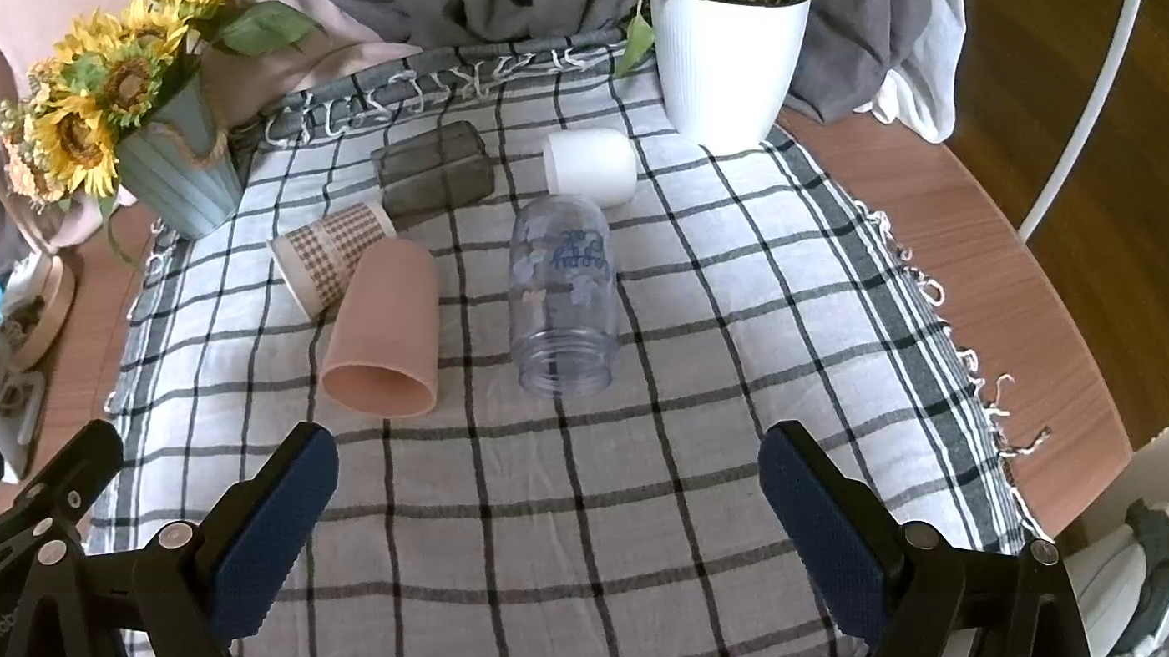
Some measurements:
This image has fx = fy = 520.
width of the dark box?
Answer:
about 3.7 inches
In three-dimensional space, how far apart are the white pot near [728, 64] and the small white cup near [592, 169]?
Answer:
about 5.6 inches
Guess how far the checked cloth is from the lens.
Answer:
about 9.9 inches
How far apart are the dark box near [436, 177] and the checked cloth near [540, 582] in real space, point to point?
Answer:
about 12.1 inches
